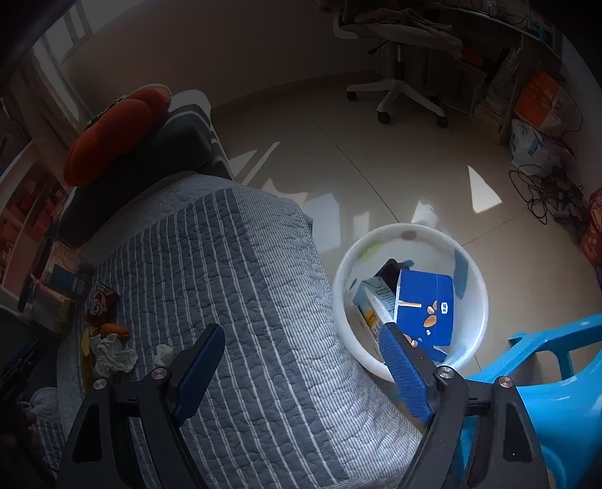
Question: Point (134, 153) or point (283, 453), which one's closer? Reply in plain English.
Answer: Point (283, 453) is the nearer one.

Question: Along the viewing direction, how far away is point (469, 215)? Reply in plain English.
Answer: Looks like 23.9 in.

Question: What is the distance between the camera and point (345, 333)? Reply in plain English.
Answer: Point (345, 333) sits about 8.4 in away.

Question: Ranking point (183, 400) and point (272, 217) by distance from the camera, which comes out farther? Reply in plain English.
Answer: point (272, 217)

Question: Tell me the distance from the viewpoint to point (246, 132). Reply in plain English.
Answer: Roughly 40.6 in from the viewpoint.

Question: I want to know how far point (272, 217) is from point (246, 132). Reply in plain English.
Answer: Around 37.0 in, point to point.

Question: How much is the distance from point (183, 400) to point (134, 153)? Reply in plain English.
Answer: It comes to 22.9 in.

